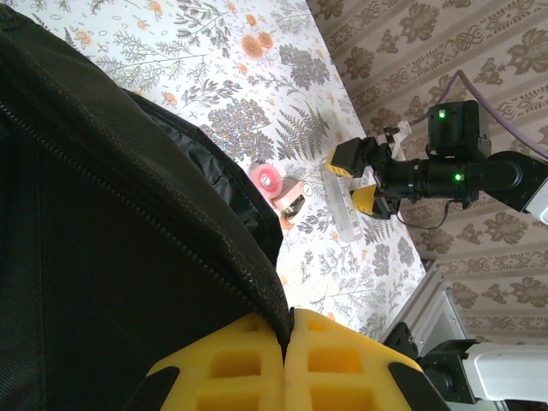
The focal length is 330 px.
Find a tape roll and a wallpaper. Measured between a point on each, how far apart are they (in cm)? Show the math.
Tape roll: at (265, 175), depth ~ 48.4 cm
Wallpaper: at (396, 50), depth ~ 65.1 cm
Gap across the image ~ 36.3 cm
Depth gap = 65.1 - 48.4 = 16.7 cm
Distance = sqrt(gap across the image**2 + depth gap**2) = sqrt(36.3**2 + 16.7**2) = 40.0 cm
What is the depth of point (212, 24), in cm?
49.4
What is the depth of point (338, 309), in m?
0.518
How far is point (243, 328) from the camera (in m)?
0.080
